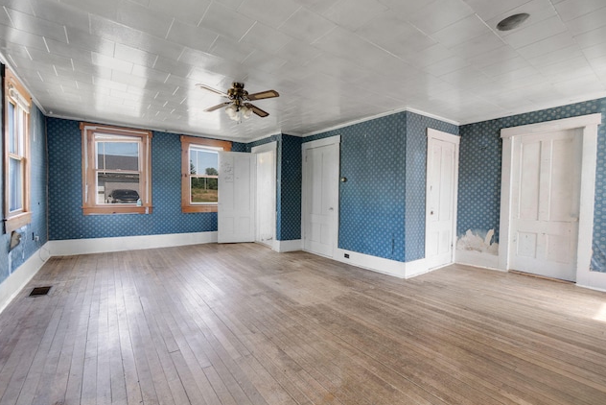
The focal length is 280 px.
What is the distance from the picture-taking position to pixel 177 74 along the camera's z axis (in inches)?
129

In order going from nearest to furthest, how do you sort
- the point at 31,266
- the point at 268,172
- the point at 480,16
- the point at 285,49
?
the point at 480,16 < the point at 285,49 < the point at 31,266 < the point at 268,172

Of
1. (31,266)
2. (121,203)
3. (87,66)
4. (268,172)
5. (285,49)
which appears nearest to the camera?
(285,49)

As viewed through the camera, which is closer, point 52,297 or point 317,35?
point 317,35

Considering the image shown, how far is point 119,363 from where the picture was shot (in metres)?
2.11

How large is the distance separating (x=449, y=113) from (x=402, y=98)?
50.1 inches

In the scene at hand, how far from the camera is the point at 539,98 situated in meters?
3.97

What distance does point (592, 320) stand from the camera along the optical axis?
296 cm

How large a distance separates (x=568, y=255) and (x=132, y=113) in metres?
7.41

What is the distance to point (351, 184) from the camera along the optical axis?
5.37m

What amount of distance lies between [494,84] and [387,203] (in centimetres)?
212

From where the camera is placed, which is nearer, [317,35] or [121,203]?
[317,35]

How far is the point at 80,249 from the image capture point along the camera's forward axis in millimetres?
5593

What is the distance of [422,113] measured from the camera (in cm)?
464

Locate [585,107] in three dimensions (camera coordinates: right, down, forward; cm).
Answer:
(396, -134, 399)

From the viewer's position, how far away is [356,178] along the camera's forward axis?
5272mm

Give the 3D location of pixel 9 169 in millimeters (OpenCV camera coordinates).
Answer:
(-3456, -390, 3322)

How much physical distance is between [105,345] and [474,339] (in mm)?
3182

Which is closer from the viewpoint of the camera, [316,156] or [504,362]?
[504,362]

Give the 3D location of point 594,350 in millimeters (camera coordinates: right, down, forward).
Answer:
(2450, 1243, 2389)

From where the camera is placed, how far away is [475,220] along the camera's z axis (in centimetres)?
516

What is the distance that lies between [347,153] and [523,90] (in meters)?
2.71

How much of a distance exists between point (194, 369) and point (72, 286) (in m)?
2.86
